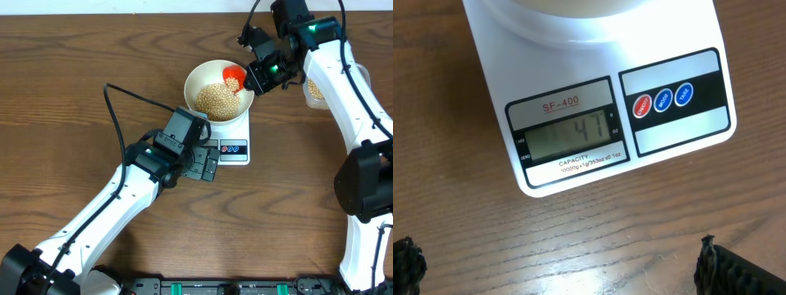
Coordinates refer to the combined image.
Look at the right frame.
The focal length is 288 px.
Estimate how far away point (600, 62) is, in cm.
17.5
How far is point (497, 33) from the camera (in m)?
0.165
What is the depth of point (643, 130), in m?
0.182
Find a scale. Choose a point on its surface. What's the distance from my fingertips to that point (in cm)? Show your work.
Where the fingertips would meet: at (558, 261), depth ≈ 9.5 cm
Scale: at (499, 53), depth ≈ 16.6 cm
Ahead = object depth - fingertip depth = 16.6 - 9.5 = 7.1 cm
Right of the fingertips ≈ -3.5 cm
Down from the fingertips ≈ -9.6 cm
Total distance = √(ahead² + right² + down²) = √(7.1² + (-3.5)² + (-9.6)²) = 12.4 cm
